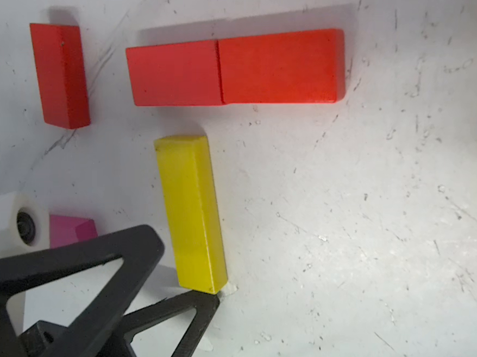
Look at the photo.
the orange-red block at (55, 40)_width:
31 millimeters.
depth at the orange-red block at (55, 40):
223 millimeters.
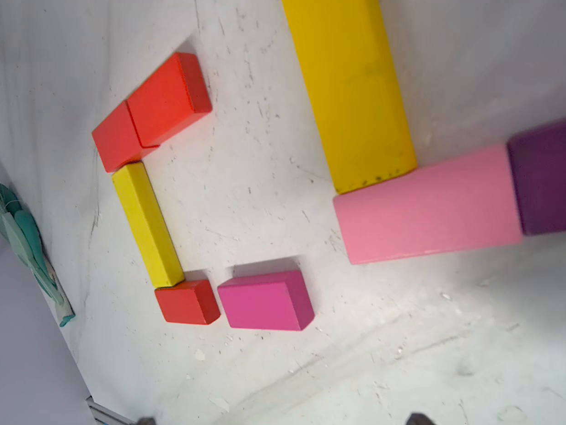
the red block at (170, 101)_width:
33 millimeters.
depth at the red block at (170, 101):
172 millimeters.
